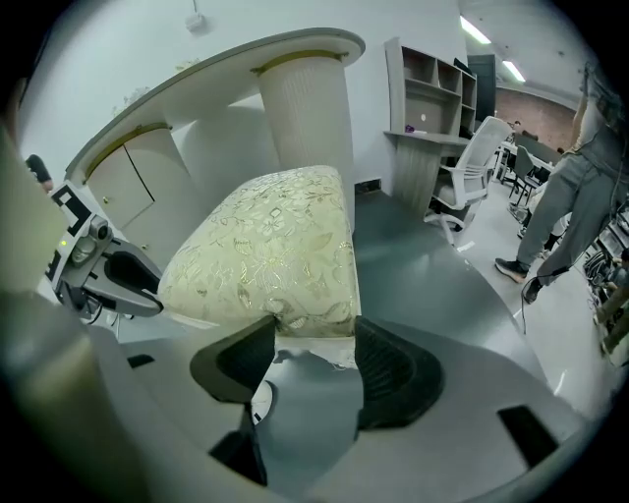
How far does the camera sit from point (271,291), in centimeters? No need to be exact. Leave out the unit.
11
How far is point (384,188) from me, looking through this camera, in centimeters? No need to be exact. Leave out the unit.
102
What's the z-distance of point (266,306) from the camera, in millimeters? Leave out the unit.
108
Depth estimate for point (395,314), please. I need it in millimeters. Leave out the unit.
491
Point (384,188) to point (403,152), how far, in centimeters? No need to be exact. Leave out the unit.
29
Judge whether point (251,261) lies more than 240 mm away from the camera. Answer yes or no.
No.
